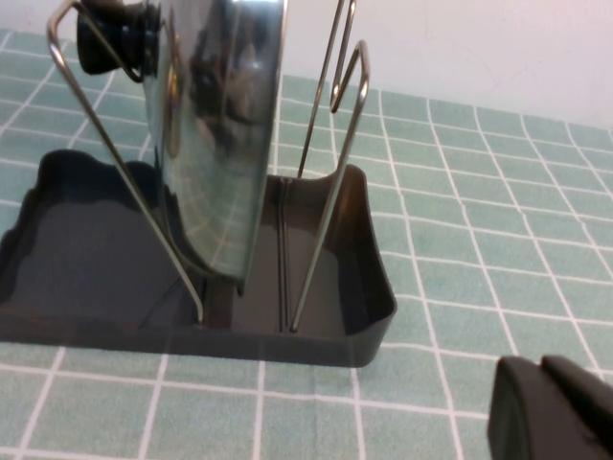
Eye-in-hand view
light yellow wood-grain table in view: No
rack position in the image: 87,278
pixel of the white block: Not visible
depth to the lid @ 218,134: 19.4 centimeters
